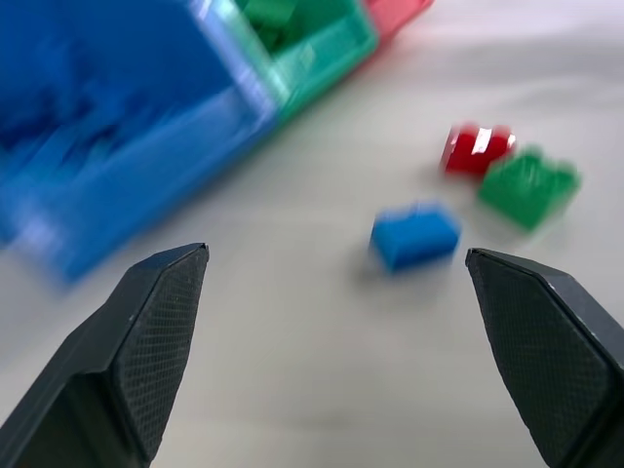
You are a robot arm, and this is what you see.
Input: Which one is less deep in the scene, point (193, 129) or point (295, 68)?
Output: Pretty sure it's point (193, 129).
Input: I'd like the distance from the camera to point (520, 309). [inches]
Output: It's roughly 3.1 in from the lens.
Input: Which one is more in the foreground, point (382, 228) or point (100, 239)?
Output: I'd say point (100, 239).
